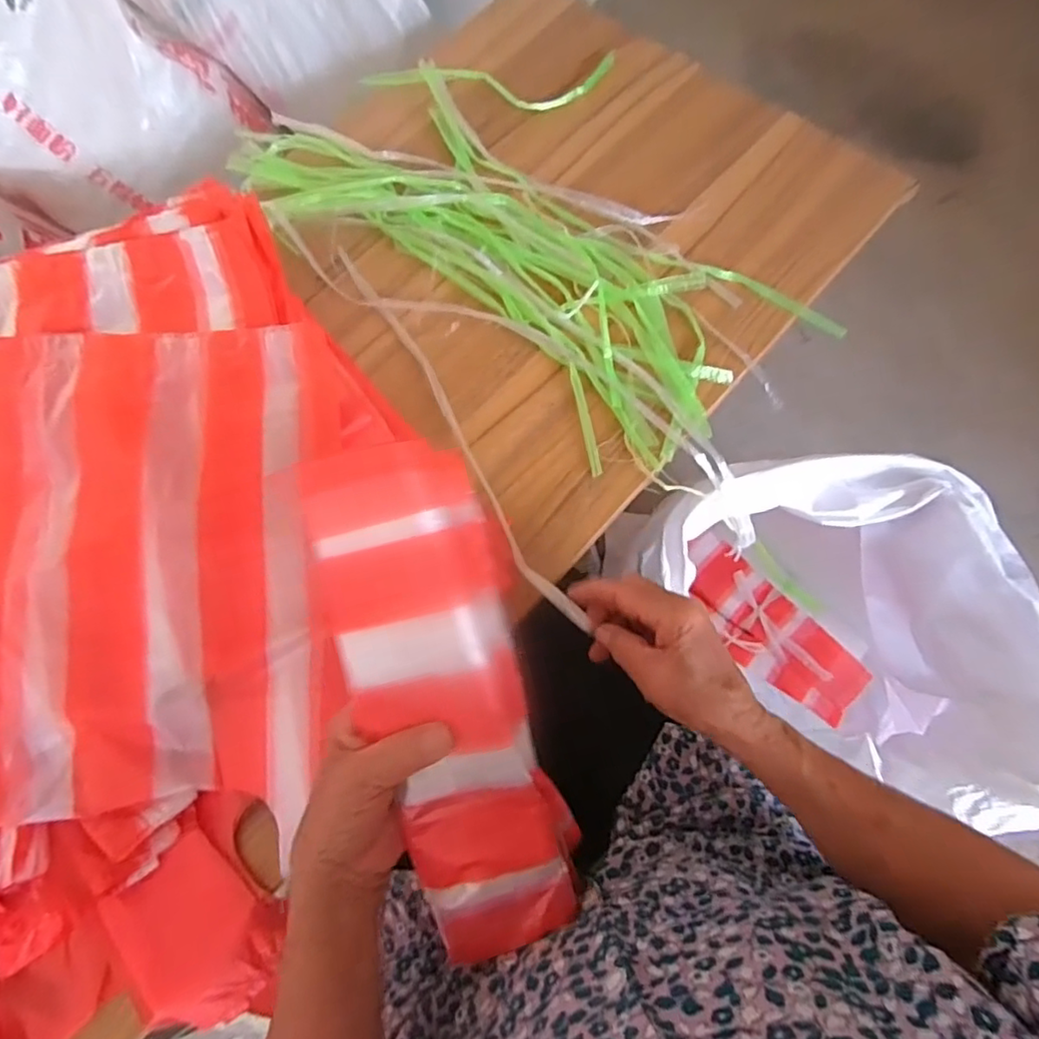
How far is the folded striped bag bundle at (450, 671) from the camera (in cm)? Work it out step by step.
Endpoints: (370, 448), (514, 951)
True size ≈ 29.6 cm
Apparent size = √((514 − 370)² + (951 − 448)²) = 523 px
Focal length ≈ 610 px
Depth = focal length × true size ÷ apparent size = 610 × 29.6 ÷ 523 = 34.5 cm
